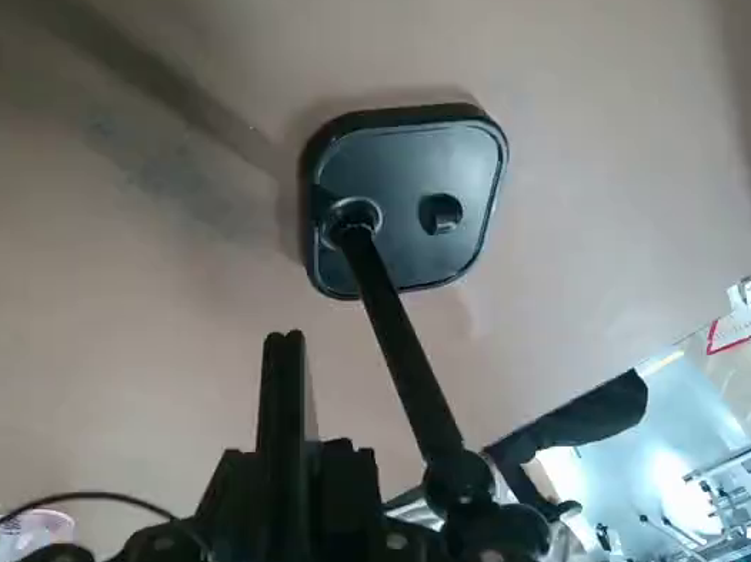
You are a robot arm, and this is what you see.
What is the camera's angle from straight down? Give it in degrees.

49

